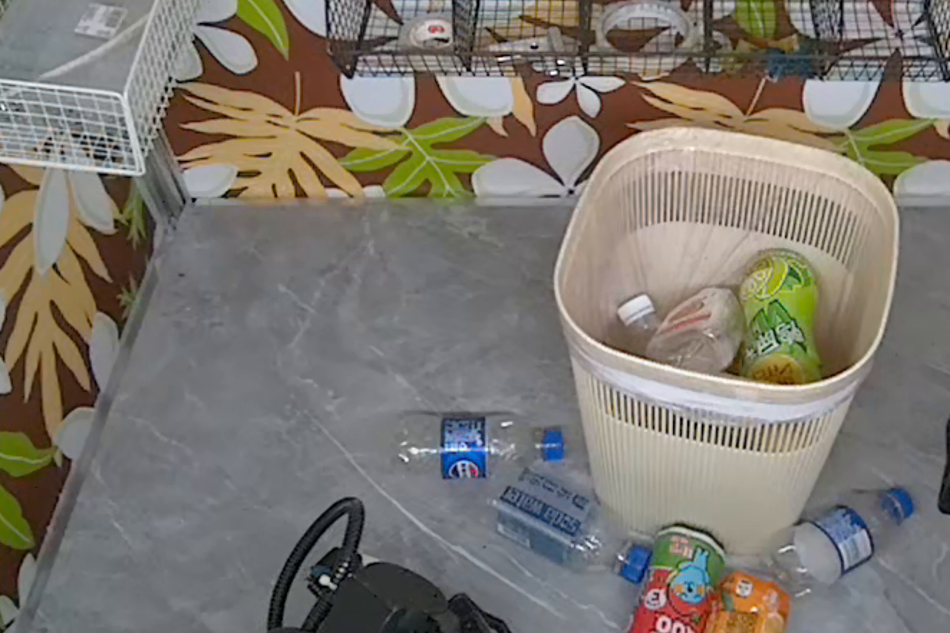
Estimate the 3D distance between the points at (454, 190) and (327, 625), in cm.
72.4
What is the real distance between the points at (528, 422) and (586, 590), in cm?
18.3
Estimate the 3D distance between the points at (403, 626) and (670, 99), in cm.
69.3
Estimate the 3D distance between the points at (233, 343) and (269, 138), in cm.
24.5
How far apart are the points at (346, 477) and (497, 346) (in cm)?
20.4
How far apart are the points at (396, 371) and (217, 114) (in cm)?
36.0
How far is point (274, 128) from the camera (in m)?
1.178
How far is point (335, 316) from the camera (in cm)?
113.0
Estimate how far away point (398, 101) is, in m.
1.151
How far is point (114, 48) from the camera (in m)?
0.844
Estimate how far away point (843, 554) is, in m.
0.893
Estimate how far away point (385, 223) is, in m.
1.215
